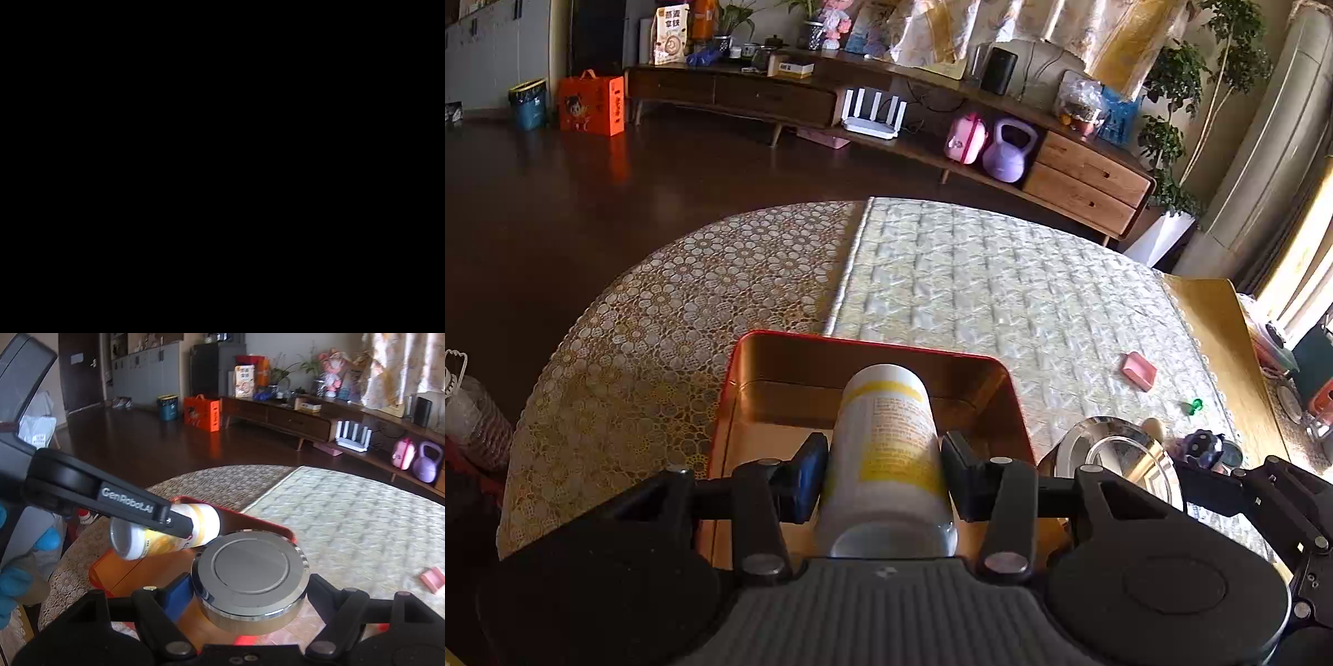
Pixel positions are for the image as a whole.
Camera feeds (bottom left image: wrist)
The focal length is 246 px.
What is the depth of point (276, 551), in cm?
12.6
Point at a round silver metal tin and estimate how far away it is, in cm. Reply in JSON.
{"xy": [250, 572], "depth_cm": 11.6}
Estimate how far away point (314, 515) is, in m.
0.426
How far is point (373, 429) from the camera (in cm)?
166.9
